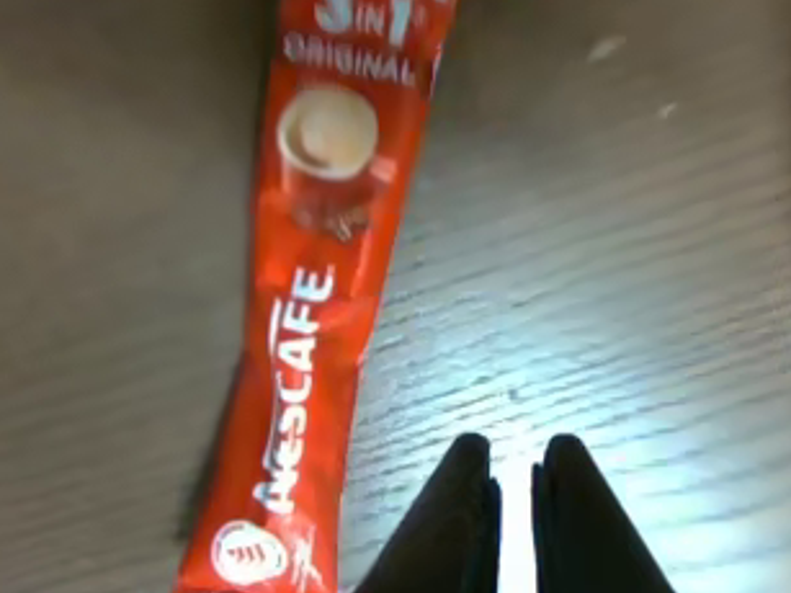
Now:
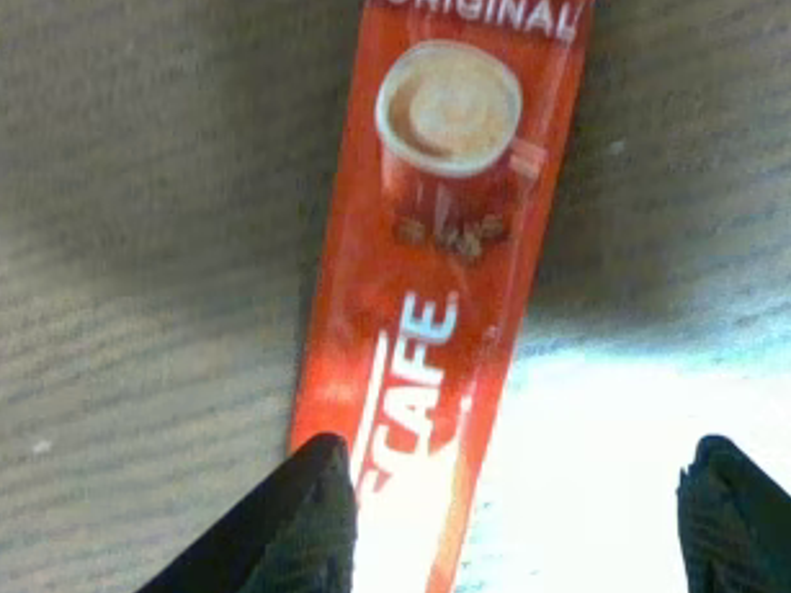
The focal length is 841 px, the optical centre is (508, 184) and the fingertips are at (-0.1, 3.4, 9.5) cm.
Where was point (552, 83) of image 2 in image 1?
[400, 116]
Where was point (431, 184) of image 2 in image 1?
[316, 186]
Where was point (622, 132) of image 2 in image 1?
[432, 174]
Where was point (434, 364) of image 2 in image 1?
[315, 319]
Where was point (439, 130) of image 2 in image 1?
[321, 147]
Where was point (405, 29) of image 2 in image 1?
[300, 78]
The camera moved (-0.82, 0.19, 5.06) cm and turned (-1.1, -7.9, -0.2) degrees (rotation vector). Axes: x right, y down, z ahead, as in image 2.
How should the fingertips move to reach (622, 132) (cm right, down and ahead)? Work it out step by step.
Same point in image 1: (432, 174)
Lens distortion: small
Without the rotation = (432, 174) rotated by (1.1, 7.9, 0.2) degrees = (548, 158)
Parallax in x = 548 - 622 = -74 px
Pixels from centre = 548 - 508 = 40 px
Depth = (focal length * move right - pixels from centre * move ahead) / parallax = (841 * (-0.82) - 40 * 5.06) / (-74) = (-689.62 - 202.4) / (-74) = -892.02 / (-74) = 12.1 cm
Right of the camera = (x - centre x) * depth / focal length = (622 - 508) * 12.1 / 841 = 1.6 cm
Down from the camera = (y - centre y) * depth / focal length = (132 - 184) * 12.1 / 841 = -0.7 cm
Offset = (right, down, depth) - fingertips = (1.6, -0.7, 12.1) - (-0.1, 3.4, 9.5) = (1.7, -4.1, 2.6) cm
Would closing now pinch that exact spot? no
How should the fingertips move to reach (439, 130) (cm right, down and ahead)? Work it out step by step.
Same point in image 1: (321, 147)
Lens distortion: small
Without the rotation = (321, 147) rotated by (1.1, 7.9, 0.2) degrees = (440, 131)
Parallax in x = 440 - 439 = 1 px, too small to triangulate
Depth ~ 10.6 cm
Right of the camera = (x - centre x) * depth / focal length = (439 - 508) * 10.6 / 841 = -0.9 cm
Down from the camera = (y - centre y) * depth / focal length = (130 - 184) * 10.6 / 841 = -0.7 cm
Offset = (right, down, depth) - fingertips = (-0.9, -0.7, 10.6) - (-0.1, 3.4, 9.5) = (-0.8, -4.1, 1.1) cm
Would closing now pinch that exact spot? no
